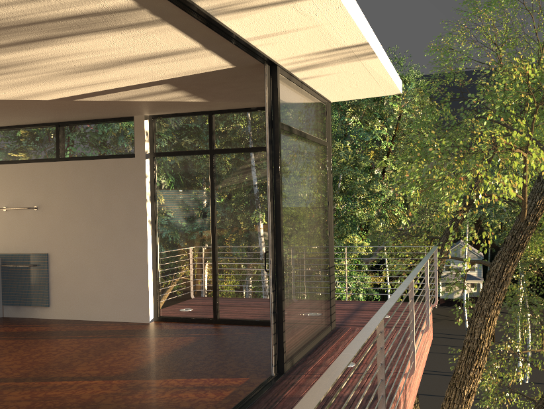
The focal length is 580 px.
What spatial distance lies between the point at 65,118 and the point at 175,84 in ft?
8.49

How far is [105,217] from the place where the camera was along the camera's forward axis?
7.21 m

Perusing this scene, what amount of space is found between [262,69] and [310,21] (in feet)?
3.19

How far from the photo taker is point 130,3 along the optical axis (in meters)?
3.20

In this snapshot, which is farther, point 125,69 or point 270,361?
point 270,361

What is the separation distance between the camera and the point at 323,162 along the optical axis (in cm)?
608

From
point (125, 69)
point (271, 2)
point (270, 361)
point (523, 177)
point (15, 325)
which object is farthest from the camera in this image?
point (523, 177)

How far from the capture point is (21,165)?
25.0 ft

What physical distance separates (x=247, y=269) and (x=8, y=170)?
3.47 meters

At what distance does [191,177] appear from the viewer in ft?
22.8

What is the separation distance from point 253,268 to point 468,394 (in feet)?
12.7

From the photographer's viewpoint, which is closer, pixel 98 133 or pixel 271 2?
pixel 271 2

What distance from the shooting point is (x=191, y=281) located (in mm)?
6959

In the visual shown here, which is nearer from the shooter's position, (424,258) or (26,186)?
(424,258)

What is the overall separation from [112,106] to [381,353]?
371 cm

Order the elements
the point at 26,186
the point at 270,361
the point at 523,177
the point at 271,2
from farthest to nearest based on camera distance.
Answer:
the point at 523,177
the point at 26,186
the point at 270,361
the point at 271,2

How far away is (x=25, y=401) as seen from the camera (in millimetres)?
4234

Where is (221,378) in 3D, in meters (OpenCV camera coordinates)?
(-0.40, 1.38, 4.63)

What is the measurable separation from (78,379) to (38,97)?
225cm

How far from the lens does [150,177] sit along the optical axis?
7.13 meters

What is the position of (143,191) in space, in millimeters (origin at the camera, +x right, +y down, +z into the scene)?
(-1532, -157, 7045)

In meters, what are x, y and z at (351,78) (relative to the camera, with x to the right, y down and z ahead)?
(0.77, -1.22, 5.68)

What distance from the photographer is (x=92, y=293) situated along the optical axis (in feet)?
23.9
